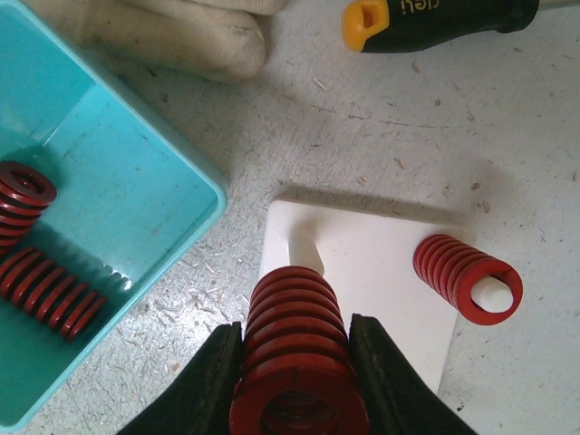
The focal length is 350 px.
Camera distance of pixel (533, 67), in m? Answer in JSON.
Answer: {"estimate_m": 0.198}
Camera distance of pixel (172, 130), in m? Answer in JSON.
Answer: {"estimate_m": 0.194}
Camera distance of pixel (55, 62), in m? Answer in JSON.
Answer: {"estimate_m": 0.158}
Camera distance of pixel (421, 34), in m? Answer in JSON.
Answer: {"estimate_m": 0.172}
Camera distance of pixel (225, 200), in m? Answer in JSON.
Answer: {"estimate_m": 0.135}
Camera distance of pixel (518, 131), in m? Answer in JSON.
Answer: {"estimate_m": 0.204}
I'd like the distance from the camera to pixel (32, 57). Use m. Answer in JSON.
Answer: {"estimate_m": 0.146}
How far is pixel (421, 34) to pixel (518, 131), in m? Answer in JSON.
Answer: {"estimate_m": 0.086}
